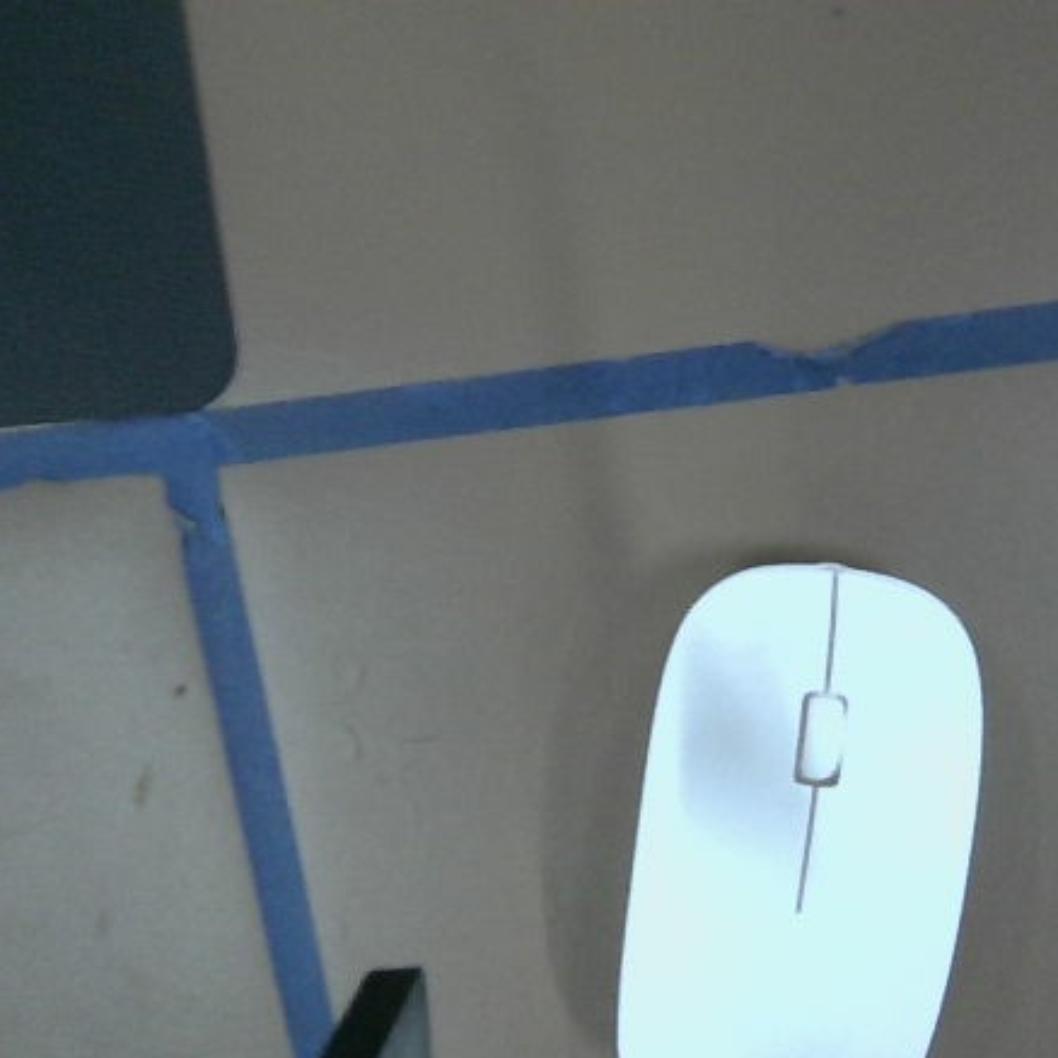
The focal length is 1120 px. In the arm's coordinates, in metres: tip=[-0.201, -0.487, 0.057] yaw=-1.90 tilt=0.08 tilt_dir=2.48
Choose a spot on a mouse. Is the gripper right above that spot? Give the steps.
Mouse: pixel (800, 844)
Going straight down, the gripper lands at: (751, 867)
Gap right in the picture ≈ 0.008 m
Gap up in the picture ≈ 0.005 m
Picture right, in the arm's axes = (cos(yaw), sin(yaw)) = (cos(-1.90), sin(-1.90)) = (-0.323, -0.946)
Picture up, in the arm's axes = (-sin(yaw), cos(yaw)) = (0.946, -0.323)
Move = gap right × picture right + gap up × picture up = 0.008 × (-0.323, -0.946) + 0.005 × (0.946, -0.323) = (0.002, -0.009) m
Goal = tip + move = (-0.201, -0.487) + (0.002, -0.009) = (-0.199, -0.496) m
Length of the move = √(0.002² + (-0.009)²) = 0.009 m
Lined up (within 0.02 m)? 0.009 < 0.02, so yes
